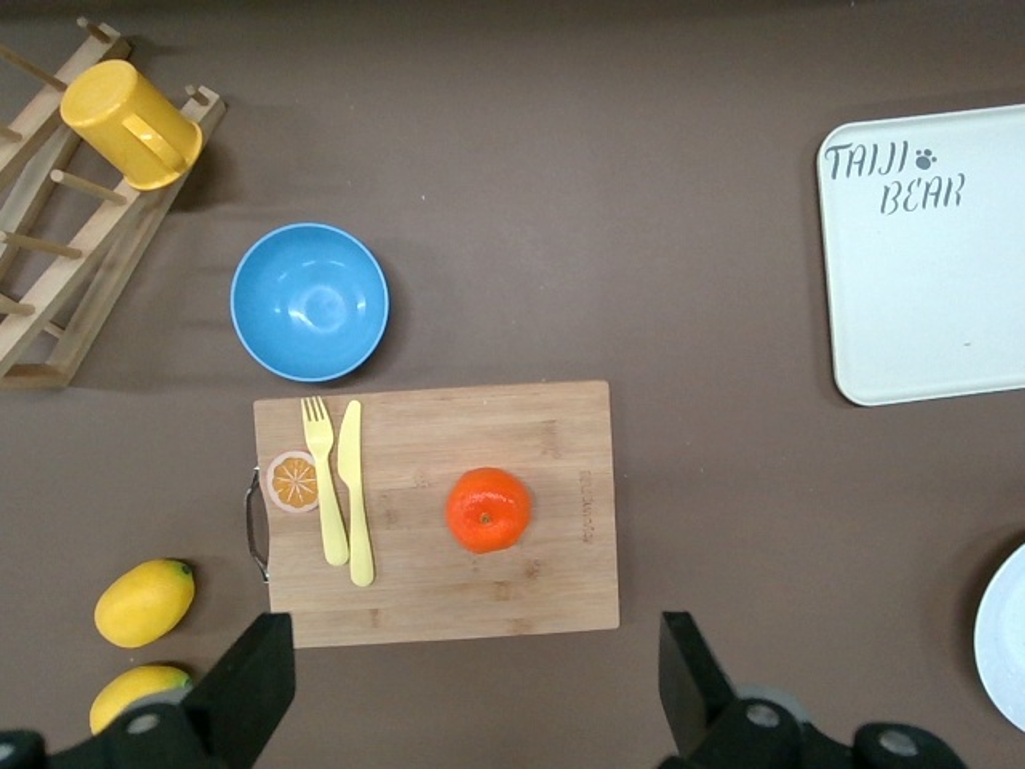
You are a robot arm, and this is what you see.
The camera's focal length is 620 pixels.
between the yellow mug and the blue bowl at (308, 287), the smaller one irl is the yellow mug.
The way the blue bowl at (308, 287) must go, vertically in the frame, to land at the yellow mug is up.
To bring the yellow mug to the horizontal middle of the image, push it to the right.
In image terms, the vertical direction the blue bowl at (308, 287) must move to reach the orange at (489, 500) is down.
Sliding the blue bowl at (308, 287) over to the wooden cutting board at (436, 591) would move it in the image in this vertical direction: down.
From the yellow mug at (112, 104), the spot where the plate at (1001, 609) is lies, in the camera's frame, 755 mm right, 416 mm down and 141 mm forward.
Moving the yellow mug over to the blue bowl at (308, 287) requires a horizontal shift in the frame to the right.
Horizontal move in the image needed to bring the wooden cutting board at (436, 591) to the plate at (1001, 609): right.
